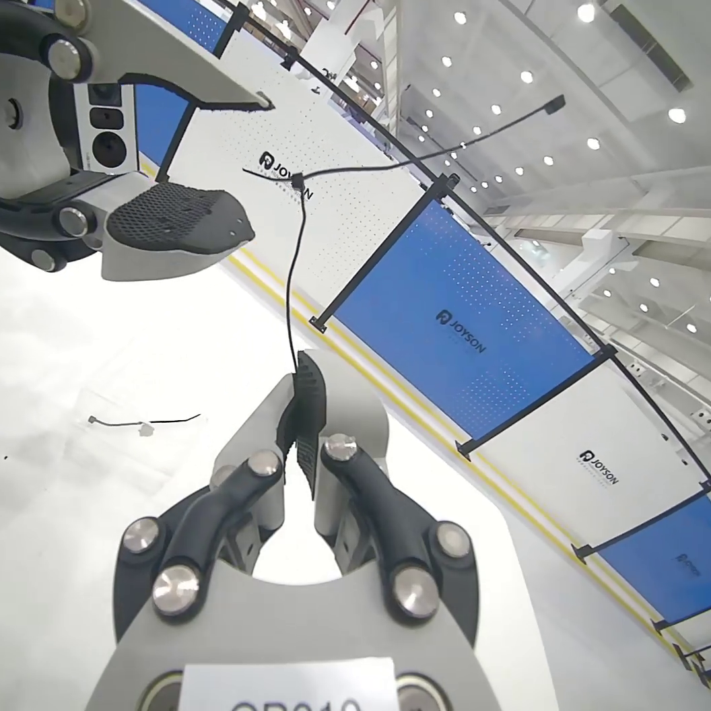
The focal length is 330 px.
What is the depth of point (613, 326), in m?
4.125
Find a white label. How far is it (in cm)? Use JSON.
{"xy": [291, 684], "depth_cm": 4.7}
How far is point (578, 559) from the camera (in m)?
2.368
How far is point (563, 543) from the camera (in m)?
2.347
